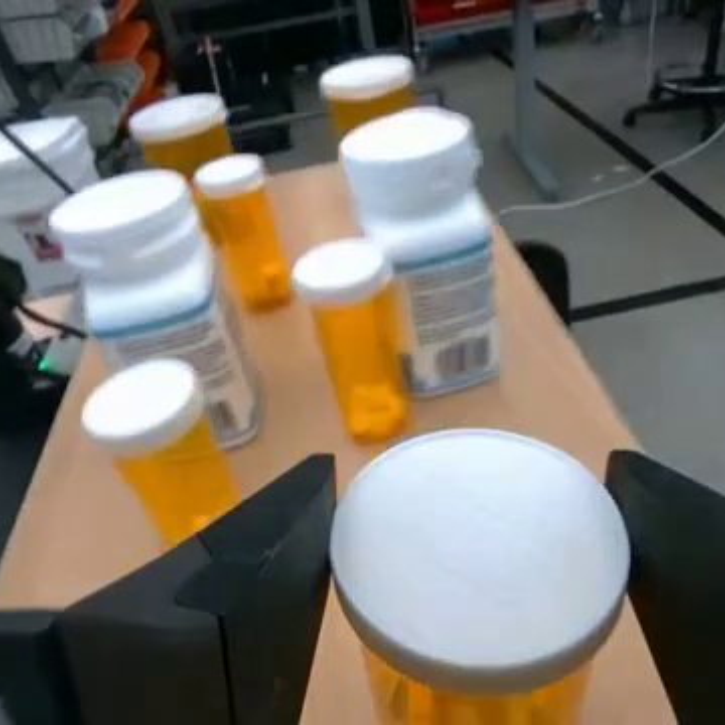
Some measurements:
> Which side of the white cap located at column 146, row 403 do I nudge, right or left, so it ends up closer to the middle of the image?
Left.
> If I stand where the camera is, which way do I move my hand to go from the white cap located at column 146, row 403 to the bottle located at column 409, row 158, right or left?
Right.
